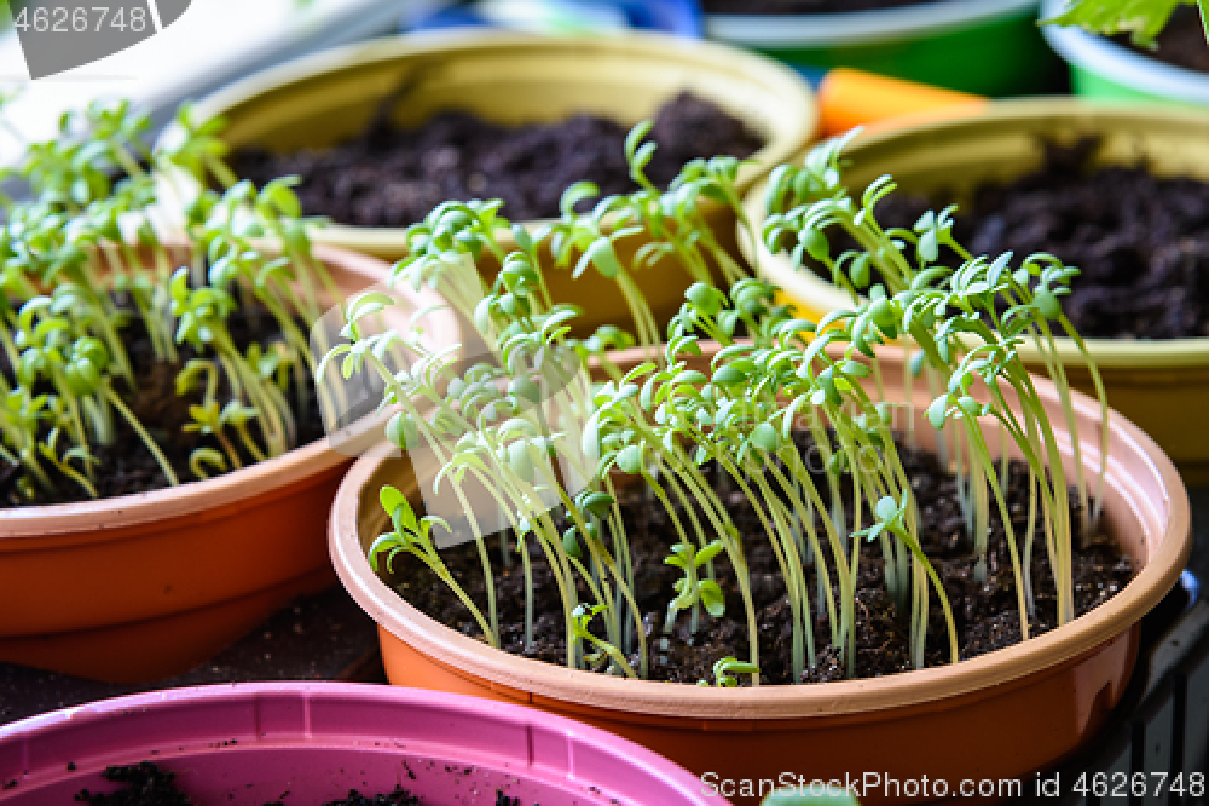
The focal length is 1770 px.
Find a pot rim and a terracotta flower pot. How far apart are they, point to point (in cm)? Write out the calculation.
Pot rim: at (823, 693), depth ≈ 27.0 cm
Terracotta flower pot: at (847, 712), depth ≈ 27.0 cm
Offset in the image plane ≈ 0.5 cm
Depth offset = 27.0 - 27.0 = 0.0 cm
Total distance = √(offset in the image plane² + depth offset²) = √(0.5² + 0.0²) = 0.5 cm
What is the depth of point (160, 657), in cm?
34.3
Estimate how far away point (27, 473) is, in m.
0.364
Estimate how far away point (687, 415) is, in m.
0.287
